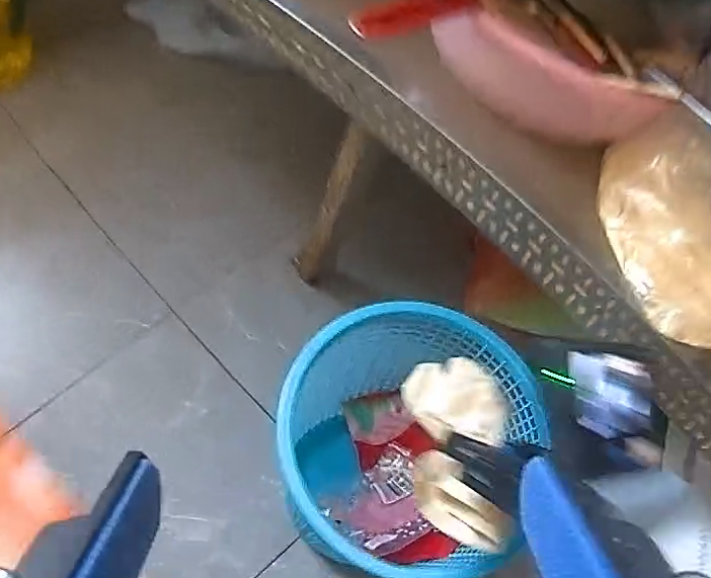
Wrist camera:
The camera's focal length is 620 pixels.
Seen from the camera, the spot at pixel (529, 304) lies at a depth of 27.4 inches.
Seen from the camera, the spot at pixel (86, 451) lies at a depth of 24.0 inches.
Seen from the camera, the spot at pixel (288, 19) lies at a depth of 20.3 inches.
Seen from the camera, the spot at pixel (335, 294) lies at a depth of 31.6 inches.
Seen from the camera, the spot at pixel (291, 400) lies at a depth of 18.9 inches.
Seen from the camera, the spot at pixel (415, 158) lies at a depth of 20.1 inches.
